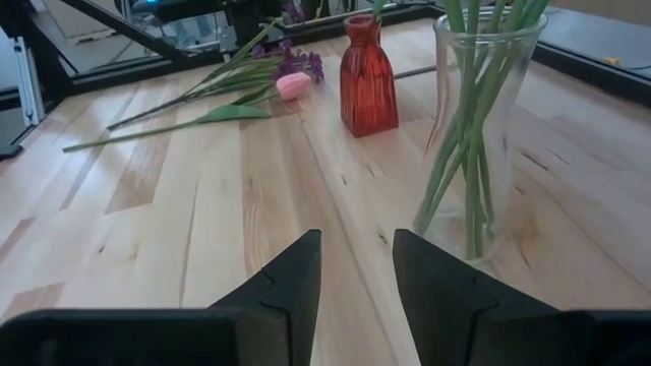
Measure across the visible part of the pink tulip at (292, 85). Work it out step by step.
True span ≈ 4.7 cm
Edges: (279, 92), (310, 78)
Span in pixels = √((310 − 279)² + (92 − 78)²) = 34 px
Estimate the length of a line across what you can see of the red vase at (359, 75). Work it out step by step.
True span ≈ 5.4 cm
Edges: (339, 78), (392, 72)
Span in pixels = √((392 − 339)² + (78 − 72)²) = 53 px
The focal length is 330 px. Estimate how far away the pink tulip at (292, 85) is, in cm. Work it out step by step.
Depth = focal length × true span / span in pixels = 330 × 4.7 / 34 = 45.6 cm
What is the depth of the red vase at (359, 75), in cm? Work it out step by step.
Depth = focal length × true span / span in pixels = 330 × 5.4 / 53 = 33.6 cm
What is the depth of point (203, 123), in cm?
43.5
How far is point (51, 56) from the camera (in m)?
0.572
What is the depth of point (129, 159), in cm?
38.7
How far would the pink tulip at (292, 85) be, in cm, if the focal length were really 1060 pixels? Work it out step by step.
Depth = focal length × true span / span in pixels = 1060 × 4.7 / 34 = 146.5 cm
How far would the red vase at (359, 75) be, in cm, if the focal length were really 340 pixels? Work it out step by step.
Depth = focal length × true span / span in pixels = 340 × 5.4 / 53 = 34.6 cm
